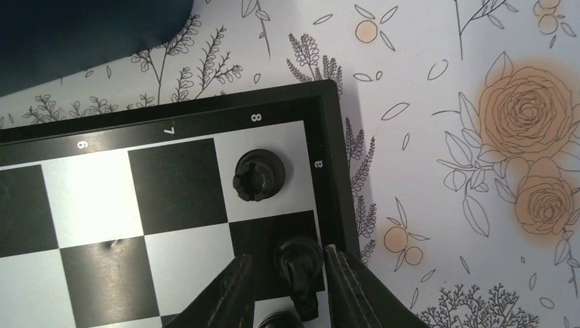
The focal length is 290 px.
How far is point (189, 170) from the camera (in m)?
0.106
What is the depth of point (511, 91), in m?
0.123
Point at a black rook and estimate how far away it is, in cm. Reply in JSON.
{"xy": [259, 176], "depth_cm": 9.8}
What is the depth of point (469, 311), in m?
0.131
